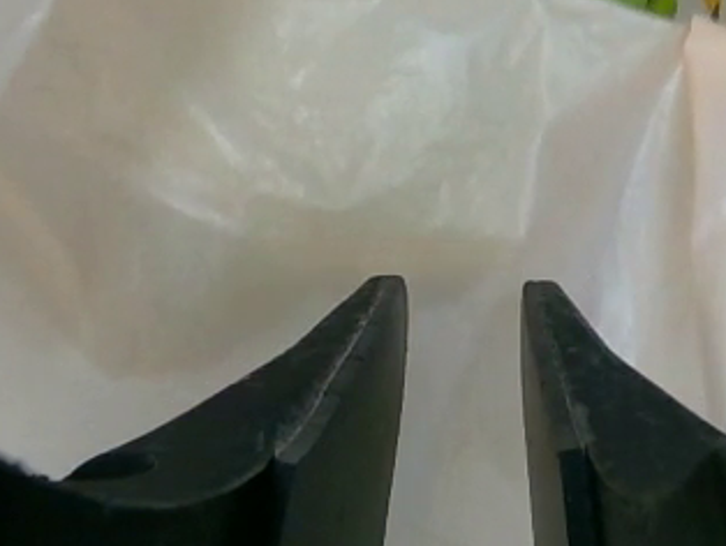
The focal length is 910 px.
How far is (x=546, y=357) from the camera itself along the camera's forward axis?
105 mm

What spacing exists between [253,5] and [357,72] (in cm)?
2.4

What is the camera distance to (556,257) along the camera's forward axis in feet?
0.60

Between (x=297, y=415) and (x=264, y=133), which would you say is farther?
(x=264, y=133)

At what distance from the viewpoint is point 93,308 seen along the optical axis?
0.18 m

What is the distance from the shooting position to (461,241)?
0.599ft

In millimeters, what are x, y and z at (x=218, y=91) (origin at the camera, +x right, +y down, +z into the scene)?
(-27, -35, 177)

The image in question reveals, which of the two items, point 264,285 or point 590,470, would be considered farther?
point 264,285

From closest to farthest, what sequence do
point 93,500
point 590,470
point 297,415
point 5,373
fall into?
point 93,500 < point 590,470 < point 297,415 < point 5,373

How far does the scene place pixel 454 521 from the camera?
0.19 meters

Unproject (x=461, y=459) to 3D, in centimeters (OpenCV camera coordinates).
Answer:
(2.1, 3.8, 19.0)

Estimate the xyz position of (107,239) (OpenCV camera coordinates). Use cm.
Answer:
(-4.7, -0.7, 17.7)

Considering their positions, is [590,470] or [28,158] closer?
[590,470]

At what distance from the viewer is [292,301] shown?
0.598 ft

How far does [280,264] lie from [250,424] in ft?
0.30

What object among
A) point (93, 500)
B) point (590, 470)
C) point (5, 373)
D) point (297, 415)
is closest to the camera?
point (93, 500)

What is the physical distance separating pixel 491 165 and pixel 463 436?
5.6 cm

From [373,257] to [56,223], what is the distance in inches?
2.33

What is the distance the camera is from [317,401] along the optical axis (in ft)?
0.31

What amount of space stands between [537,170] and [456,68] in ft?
0.09

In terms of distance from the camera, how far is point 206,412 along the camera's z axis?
94 mm

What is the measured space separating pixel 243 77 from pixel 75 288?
0.05m

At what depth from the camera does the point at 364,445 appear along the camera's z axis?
0.11 meters
